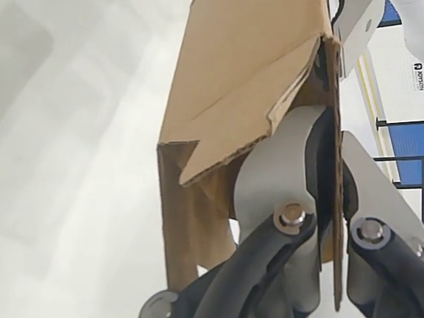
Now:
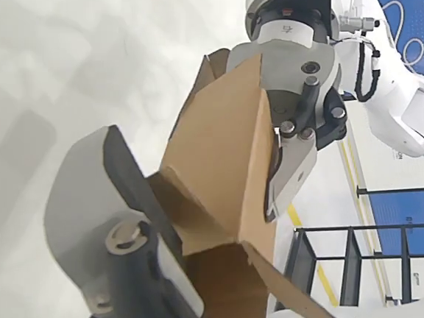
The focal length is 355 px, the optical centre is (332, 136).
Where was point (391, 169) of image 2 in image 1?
[412, 101]
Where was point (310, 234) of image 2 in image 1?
hidden
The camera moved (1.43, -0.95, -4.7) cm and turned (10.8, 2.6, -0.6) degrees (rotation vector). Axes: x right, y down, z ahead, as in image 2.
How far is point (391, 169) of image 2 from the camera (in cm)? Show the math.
Same point in image 1: (412, 101)
Lens distortion: small
Corrected for the turn = (412, 101) rotated by (-10.8, -2.6, 0.6) degrees = (395, 169)
Disparity in x = 395 - 391 = 4 px, too small to triangulate
Depth by eye: about 395.2 cm
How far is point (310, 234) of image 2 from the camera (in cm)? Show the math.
Same point in image 1: hidden, so can't triangulate
Depth by eye: about 257.3 cm
